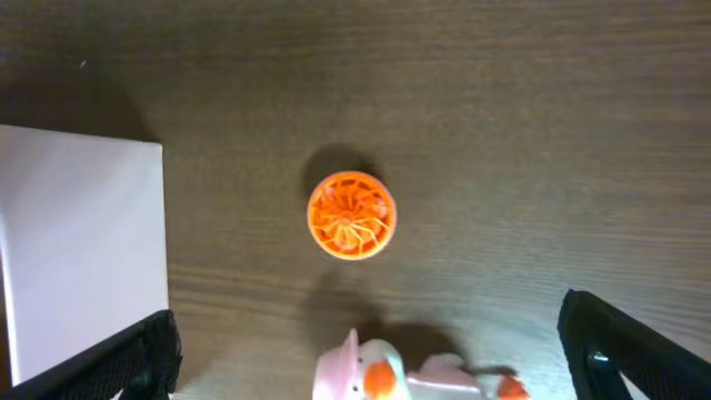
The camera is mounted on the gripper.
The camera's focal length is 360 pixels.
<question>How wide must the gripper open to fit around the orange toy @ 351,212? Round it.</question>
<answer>approx. 5 centimeters</answer>
